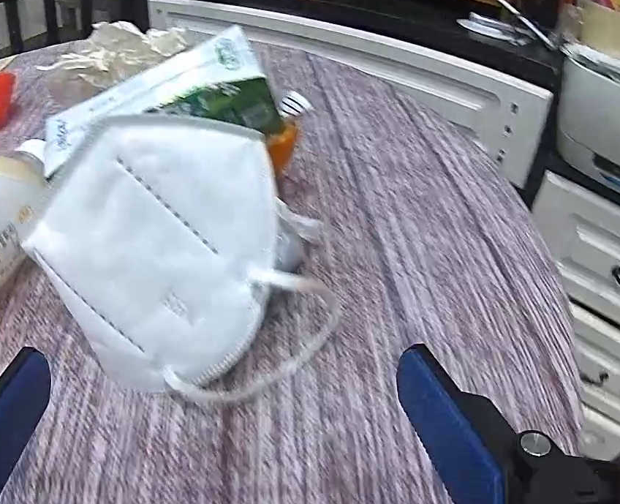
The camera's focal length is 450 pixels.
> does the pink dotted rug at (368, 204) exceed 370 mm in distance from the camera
I don't see any pink dotted rug in this image.
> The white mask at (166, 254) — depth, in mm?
166 mm
